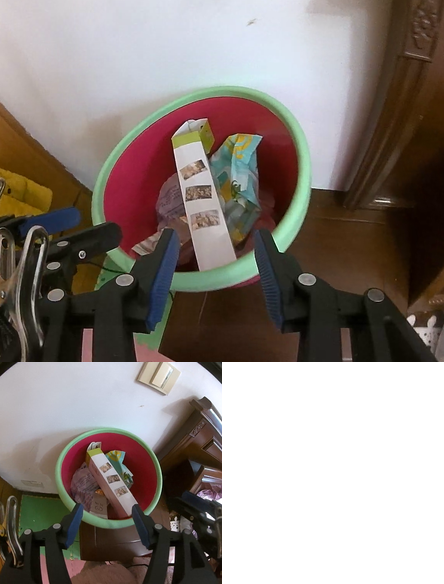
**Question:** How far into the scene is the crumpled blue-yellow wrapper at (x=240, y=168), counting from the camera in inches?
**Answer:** 11.2

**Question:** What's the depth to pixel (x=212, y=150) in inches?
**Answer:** 14.1

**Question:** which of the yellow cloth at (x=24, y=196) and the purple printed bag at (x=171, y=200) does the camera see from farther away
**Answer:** yellow cloth

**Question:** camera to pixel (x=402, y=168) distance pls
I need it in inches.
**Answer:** 11.4

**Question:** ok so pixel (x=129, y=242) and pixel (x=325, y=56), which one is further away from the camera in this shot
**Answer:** pixel (x=129, y=242)

